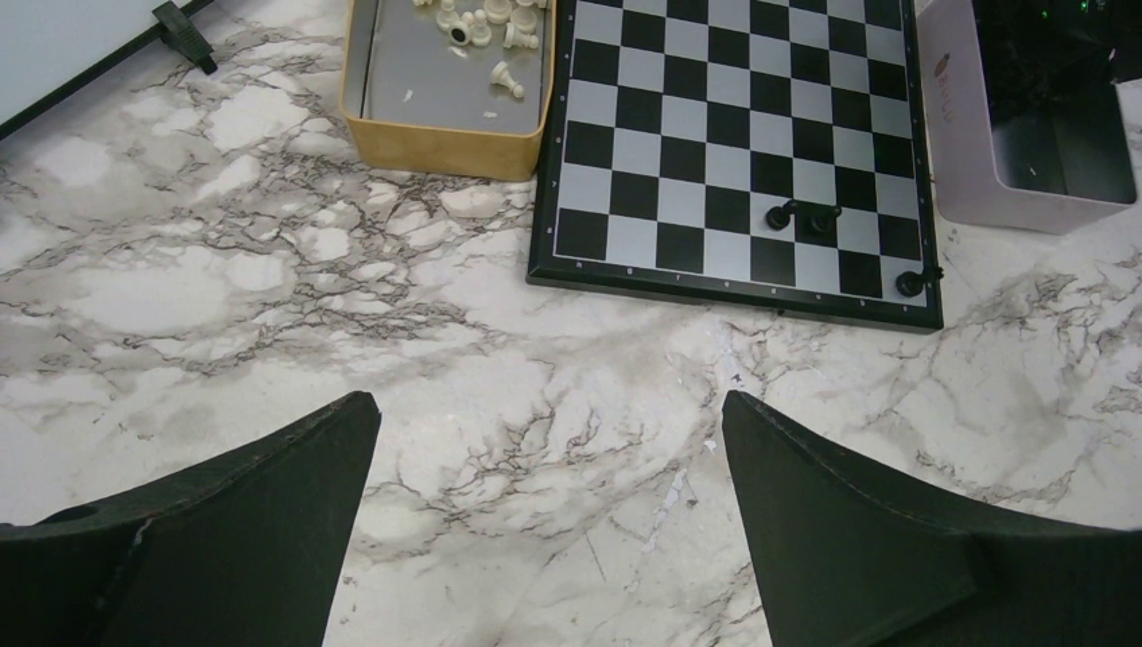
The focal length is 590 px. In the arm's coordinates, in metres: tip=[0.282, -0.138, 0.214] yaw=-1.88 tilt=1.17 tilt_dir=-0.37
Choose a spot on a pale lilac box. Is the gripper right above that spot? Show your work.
Pale lilac box: at (1024, 209)
Spot straight below the gripper: (507, 463)
Error right in the image ≈ 0.354 m
Error up in the image ≈ 0.174 m
Image right, in the arm's axes = (cos(yaw), sin(yaw)) = (cos(-1.88), sin(-1.88)) = (-0.304, -0.953)
Image up, in the arm's axes = (-sin(yaw), cos(yaw)) = (0.953, -0.304)
Move = error right · image right + error up · image up = 0.354 · (-0.304, -0.953) + 0.174 · (0.953, -0.304) = (0.058, -0.390) m
Target = tip + move = (0.282, -0.138) + (0.058, -0.390) = (0.340, -0.528) m
Distance to move = √(0.058² + (-0.390)²) = 0.394 m
Lined up (within 0.02 m)? 0.394 ≥ 0.02, so no
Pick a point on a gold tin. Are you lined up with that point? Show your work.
Gold tin: at (445, 146)
Spot straight below the gripper: (507, 463)
Error right in the image ≈ -0.045 m
Error up in the image ≈ 0.179 m
Image right, in the arm's axes = (cos(yaw), sin(yaw)) = (cos(-1.88), sin(-1.88)) = (-0.304, -0.953)
Image up, in the arm's axes = (-sin(yaw), cos(yaw)) = (0.953, -0.304)
Move = error right · image right + error up · image up = -0.045 · (-0.304, -0.953) + 0.179 · (0.953, -0.304) = (0.184, -0.012) m
Target = tip + move = (0.282, -0.138) + (0.184, -0.012) = (0.466, -0.150) m
Distance to move = √(0.184² + (-0.012)²) = 0.184 m
Lined up (within 0.02 m)? 0.184 ≥ 0.02, so no
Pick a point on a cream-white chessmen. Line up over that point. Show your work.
Cream-white chessmen: at (507, 81)
Spot straight below the gripper: (507, 463)
Error right in the image ≈ -0.010 m
Error up in the image ≈ 0.246 m
Image right, in the arm's axes = (cos(yaw), sin(yaw)) = (cos(-1.88), sin(-1.88)) = (-0.304, -0.953)
Image up, in the arm's axes = (-sin(yaw), cos(yaw)) = (0.953, -0.304)
Move = error right · image right + error up · image up = -0.010 · (-0.304, -0.953) + 0.246 · (0.953, -0.304) = (0.237, -0.065) m
Target = tip + move = (0.282, -0.138) + (0.237, -0.065) = (0.519, -0.203) m
Distance to move = √(0.237² + (-0.065)²) = 0.246 m
Lined up before moving (within 0.02 m)? 0.246 ≥ 0.02, so no
